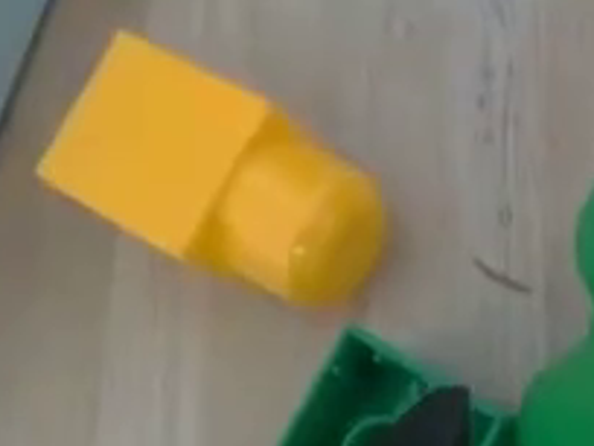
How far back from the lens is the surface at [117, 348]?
~20.7 centimetres

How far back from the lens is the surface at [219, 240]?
~17.4 centimetres

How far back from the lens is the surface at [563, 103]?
~17.6 centimetres

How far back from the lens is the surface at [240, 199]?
~17.1 centimetres

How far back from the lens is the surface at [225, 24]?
~21.8 centimetres

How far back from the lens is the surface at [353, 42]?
~20.2 centimetres

